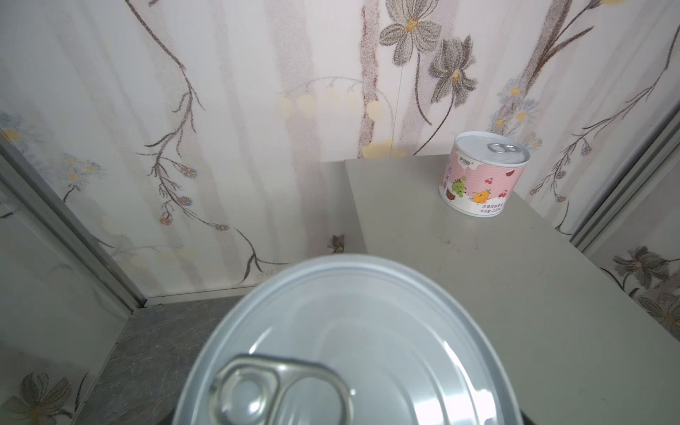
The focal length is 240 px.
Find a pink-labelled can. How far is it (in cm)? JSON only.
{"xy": [487, 160], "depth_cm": 23.4}
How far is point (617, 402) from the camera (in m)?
0.143
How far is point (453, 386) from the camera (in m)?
0.068
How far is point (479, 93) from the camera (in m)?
0.426
